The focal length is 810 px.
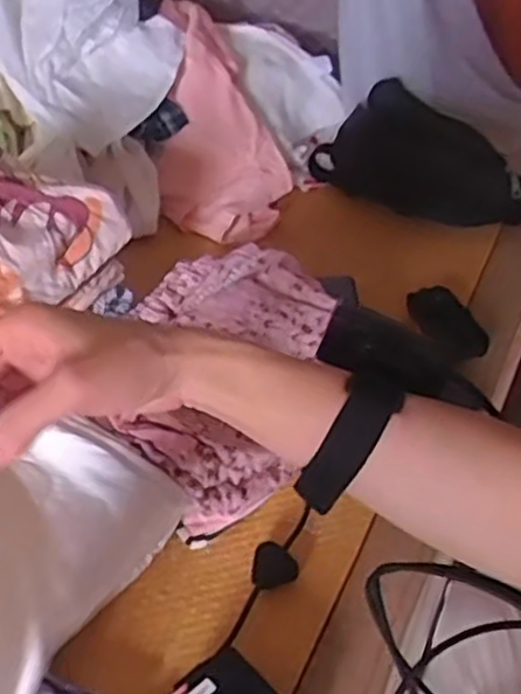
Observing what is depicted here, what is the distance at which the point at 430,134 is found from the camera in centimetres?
101.1

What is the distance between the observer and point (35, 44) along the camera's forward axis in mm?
1060

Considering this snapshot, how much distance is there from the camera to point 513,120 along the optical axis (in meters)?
1.090

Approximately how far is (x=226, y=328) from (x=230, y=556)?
218 millimetres

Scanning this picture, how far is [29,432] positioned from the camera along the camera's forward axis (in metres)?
0.346

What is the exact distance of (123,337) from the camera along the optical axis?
1.183 feet

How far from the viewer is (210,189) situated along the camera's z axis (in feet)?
3.316

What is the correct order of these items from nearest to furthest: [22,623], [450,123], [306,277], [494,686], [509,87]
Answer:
[22,623] → [494,686] → [306,277] → [450,123] → [509,87]

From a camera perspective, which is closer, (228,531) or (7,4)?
(228,531)

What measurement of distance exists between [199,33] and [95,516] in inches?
27.41

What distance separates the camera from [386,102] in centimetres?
101.1

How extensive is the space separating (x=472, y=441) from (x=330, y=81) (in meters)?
0.852

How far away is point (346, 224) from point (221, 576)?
50.1 centimetres

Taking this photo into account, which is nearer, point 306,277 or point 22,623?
point 22,623

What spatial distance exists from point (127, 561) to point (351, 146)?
64.0 centimetres

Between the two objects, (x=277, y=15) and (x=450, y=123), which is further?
(x=277, y=15)

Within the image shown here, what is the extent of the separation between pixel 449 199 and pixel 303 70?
272mm

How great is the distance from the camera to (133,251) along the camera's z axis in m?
1.015

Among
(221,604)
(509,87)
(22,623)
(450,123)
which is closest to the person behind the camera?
(22,623)

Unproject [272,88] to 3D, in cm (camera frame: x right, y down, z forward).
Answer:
(1.7, -35.5, 111.2)

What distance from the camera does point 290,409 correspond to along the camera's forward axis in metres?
0.380

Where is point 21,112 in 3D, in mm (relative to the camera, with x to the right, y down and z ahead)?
(-315, -309, 1065)

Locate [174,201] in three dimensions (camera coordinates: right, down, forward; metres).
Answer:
(-0.108, -0.182, 1.012)
